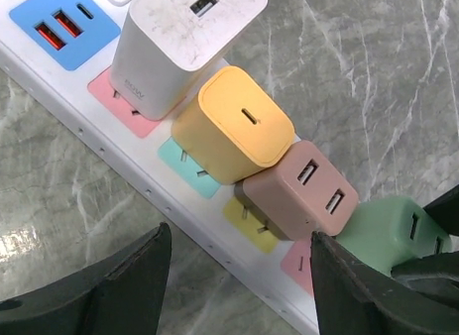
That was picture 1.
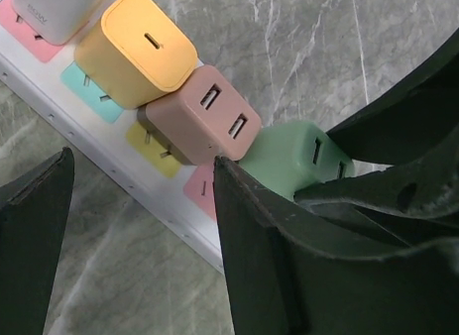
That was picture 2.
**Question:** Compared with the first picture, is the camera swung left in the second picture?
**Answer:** no

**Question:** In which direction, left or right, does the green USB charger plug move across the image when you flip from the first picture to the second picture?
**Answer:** left

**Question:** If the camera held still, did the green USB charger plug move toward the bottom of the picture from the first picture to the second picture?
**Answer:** no

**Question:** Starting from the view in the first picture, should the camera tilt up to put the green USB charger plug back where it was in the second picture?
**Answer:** no

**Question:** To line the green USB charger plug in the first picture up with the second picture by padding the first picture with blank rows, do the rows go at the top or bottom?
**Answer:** bottom

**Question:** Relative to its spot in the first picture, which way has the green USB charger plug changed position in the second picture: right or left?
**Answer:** left

